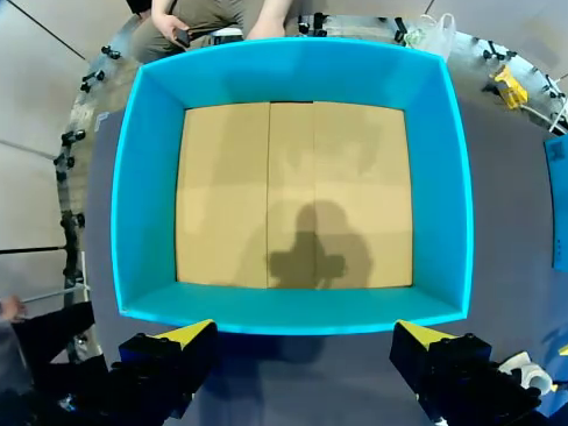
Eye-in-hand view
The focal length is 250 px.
Am I right that the spot at pixel (310, 397) is closer to the camera than the spot at pixel (212, 332), or not?
1) No
2) Yes
-> 1) No
Measure how much further back the spot at pixel (312, 180) is relative to the spot at pixel (461, 227).
1) 22.1 cm
2) 9.2 cm
3) 34.2 cm
4) 14.3 cm
-> 4) 14.3 cm
depth from camera for the spot at pixel (431, 171)
1) 13.5 cm
2) 26.9 cm
3) 3.4 cm
4) 6.8 cm
-> 2) 26.9 cm
Of the spot at pixel (313, 324) and the spot at pixel (218, 58), which is a longer way from the camera?
1) the spot at pixel (313, 324)
2) the spot at pixel (218, 58)
-> 2) the spot at pixel (218, 58)
